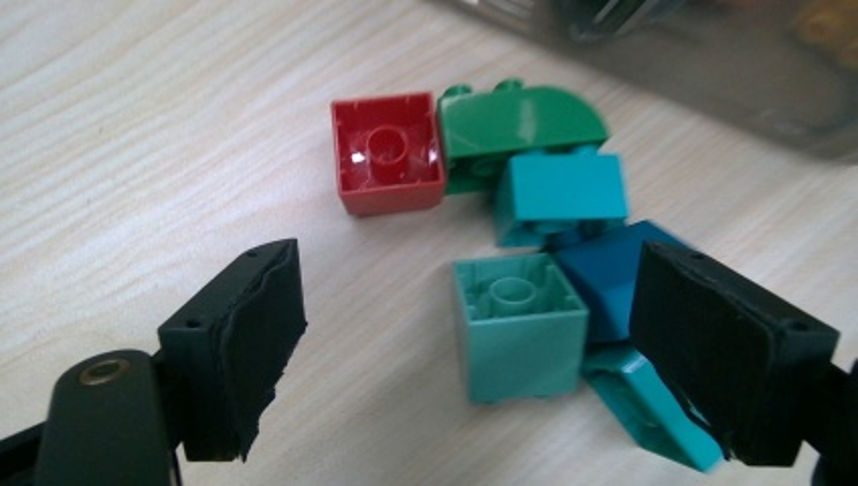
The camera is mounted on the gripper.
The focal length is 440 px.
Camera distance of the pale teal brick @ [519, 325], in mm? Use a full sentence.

The estimated depth of the pale teal brick @ [519, 325] from the camera is 114 millimeters.

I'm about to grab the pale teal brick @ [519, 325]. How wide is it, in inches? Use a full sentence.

From the image, the width of the pale teal brick @ [519, 325] is estimated at 1.3 inches.

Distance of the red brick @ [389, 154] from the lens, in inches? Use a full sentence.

The red brick @ [389, 154] has a depth from the camera of 5.5 inches.

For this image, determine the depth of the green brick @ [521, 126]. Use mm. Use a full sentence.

The depth of the green brick @ [521, 126] is 126 millimeters.

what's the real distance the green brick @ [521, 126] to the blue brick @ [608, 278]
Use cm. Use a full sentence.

Going straight from the green brick @ [521, 126] to the blue brick @ [608, 278] covers 4.9 centimeters.

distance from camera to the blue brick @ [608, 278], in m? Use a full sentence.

The camera sees the blue brick @ [608, 278] at a depth of 0.119 meters.

